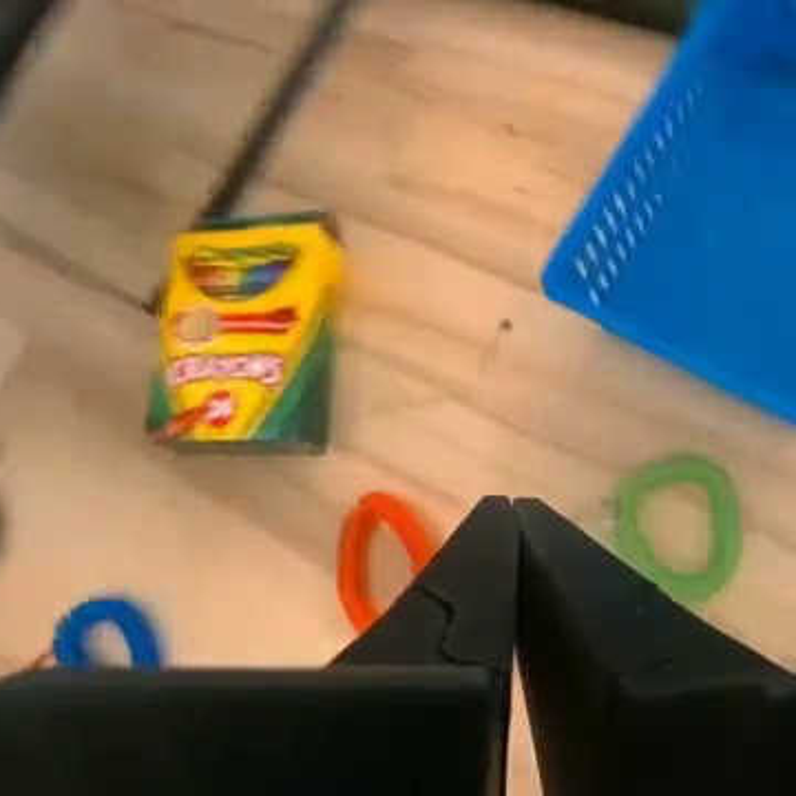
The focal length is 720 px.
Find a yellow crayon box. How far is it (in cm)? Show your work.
Position in the image: (242, 390)
Edges: (235, 449), (254, 220)
Apparent size = sqrt((254 - 235)^2 + (449 - 220)^2) = 230 px
Actual size ≈ 10.3 cm
Depth = focal length * actual size / apparent size = 720 * 10.3 / 230 = 32.2 cm
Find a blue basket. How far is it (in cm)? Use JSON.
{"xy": [766, 246], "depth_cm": 28.3}
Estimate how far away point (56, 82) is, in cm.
40.8
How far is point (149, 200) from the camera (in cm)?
37.0
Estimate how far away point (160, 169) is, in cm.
37.3
